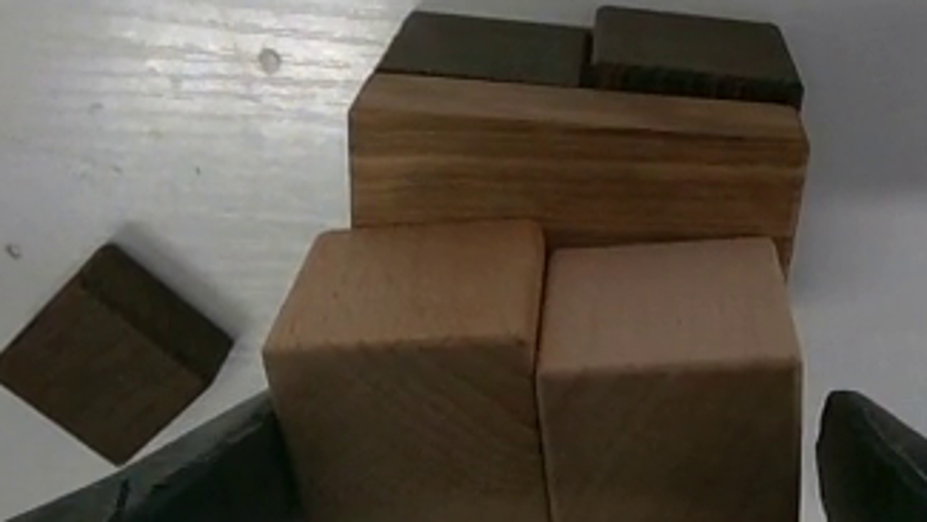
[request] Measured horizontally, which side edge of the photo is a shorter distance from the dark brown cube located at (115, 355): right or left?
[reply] left
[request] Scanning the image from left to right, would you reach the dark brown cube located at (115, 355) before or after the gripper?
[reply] before
